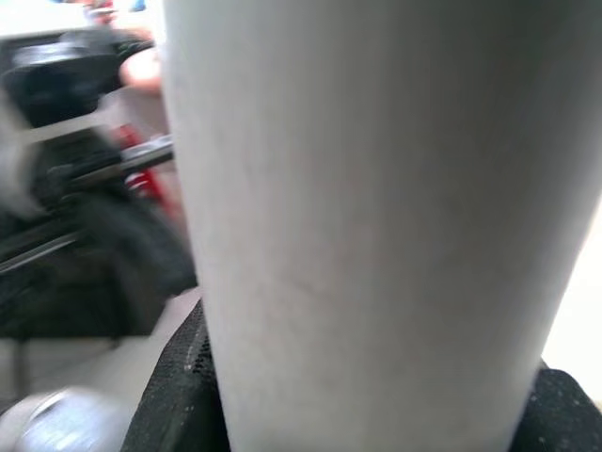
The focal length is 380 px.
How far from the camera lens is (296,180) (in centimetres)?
5.2

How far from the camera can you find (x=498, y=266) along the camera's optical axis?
2.11 inches

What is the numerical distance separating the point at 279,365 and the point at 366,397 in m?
0.015

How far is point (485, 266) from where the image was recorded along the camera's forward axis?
0.053 meters

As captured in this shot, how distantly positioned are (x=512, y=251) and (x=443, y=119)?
0.071ft

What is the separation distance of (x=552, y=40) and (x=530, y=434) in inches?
2.32

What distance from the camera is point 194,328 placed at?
2.74 inches

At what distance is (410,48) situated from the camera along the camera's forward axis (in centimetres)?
4.5

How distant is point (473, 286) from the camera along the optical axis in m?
0.054

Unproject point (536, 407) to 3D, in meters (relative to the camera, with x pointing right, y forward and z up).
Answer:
(0.039, 0.064, -0.031)

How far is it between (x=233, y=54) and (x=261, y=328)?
4.1 centimetres

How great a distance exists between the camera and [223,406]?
0.064m

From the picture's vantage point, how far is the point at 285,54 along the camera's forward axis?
47mm

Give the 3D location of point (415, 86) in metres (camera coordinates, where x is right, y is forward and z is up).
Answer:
(0.014, 0.046, 0.016)

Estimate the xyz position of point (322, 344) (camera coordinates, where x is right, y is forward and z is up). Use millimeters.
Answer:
(3, 59, -19)

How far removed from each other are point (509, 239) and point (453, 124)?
0.018m

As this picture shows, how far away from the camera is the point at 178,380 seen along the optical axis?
6.2 cm
